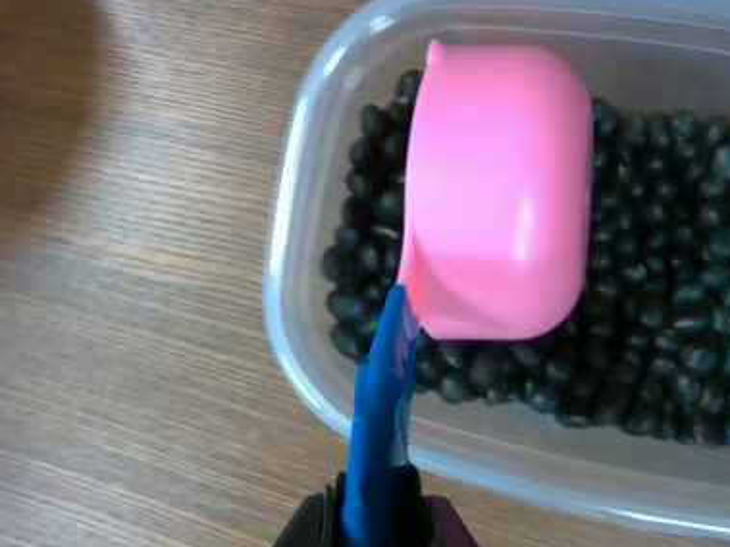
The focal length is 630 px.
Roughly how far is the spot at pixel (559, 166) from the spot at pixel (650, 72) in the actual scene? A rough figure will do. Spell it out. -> eighty-eight millimetres
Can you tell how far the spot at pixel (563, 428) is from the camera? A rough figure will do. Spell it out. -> one hundred sixty-six millimetres
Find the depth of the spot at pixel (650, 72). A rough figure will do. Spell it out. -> one hundred ninety-eight millimetres
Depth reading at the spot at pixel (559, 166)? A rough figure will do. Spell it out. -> one hundred thirty-seven millimetres
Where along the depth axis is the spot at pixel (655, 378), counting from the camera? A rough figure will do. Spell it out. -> one hundred seventy-two millimetres
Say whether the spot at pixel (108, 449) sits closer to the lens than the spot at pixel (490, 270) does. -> no
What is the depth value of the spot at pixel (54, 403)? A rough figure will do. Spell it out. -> two hundred forty-eight millimetres
